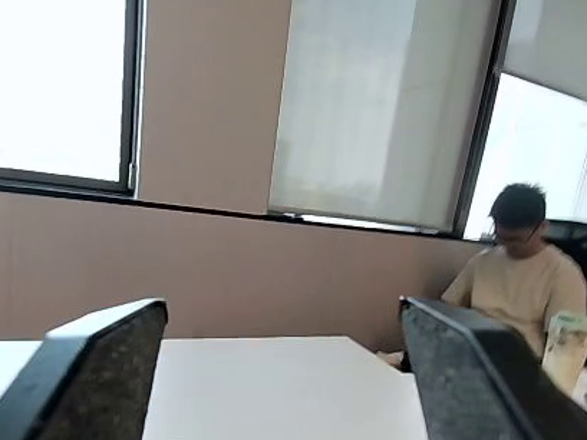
Prompt: From where this photo was taken, how far away is point (167,430)? (in mm) Answer in JSON.
Response: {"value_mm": 480}

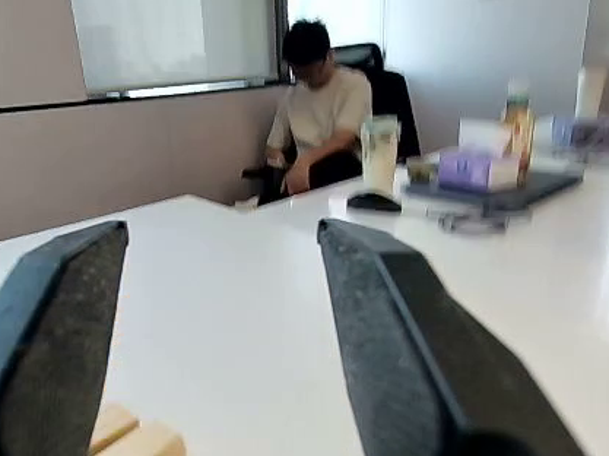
Prompt: From where this photo was taken, how far away is point (82,268)? (in mm) Answer in JSON.
Response: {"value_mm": 73}

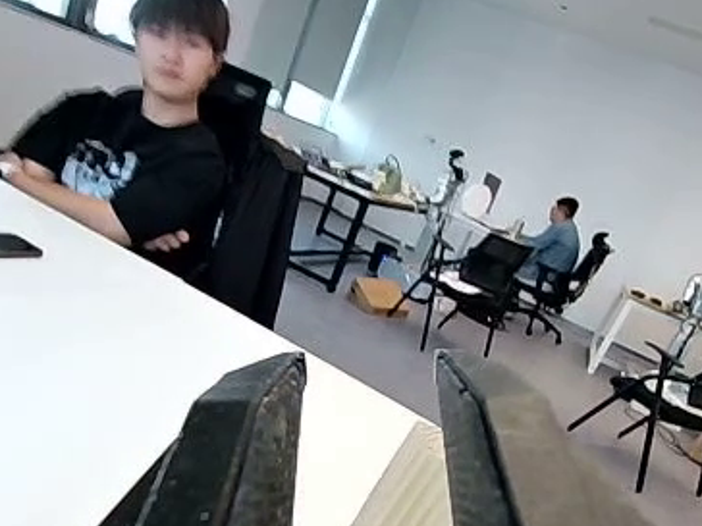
Prompt: From where this photo was taken, how far away is point (89,205)? (in mm) Answer in JSON.
Response: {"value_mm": 1072}

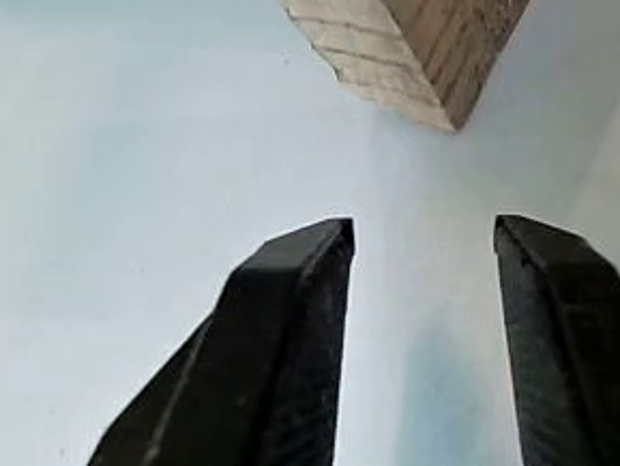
Prompt: From where this photo was taken, how far away is point (292,185)? (in mm) Answer in JSON.
Response: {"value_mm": 149}

